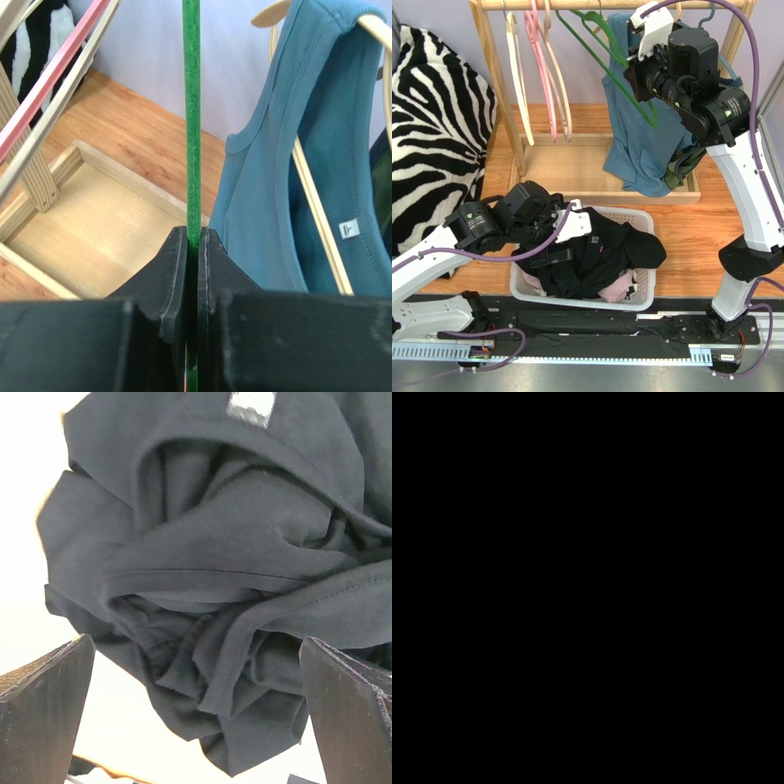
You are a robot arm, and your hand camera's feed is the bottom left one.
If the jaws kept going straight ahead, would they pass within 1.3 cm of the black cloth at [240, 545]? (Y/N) N
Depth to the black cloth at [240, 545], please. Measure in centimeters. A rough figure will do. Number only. 15
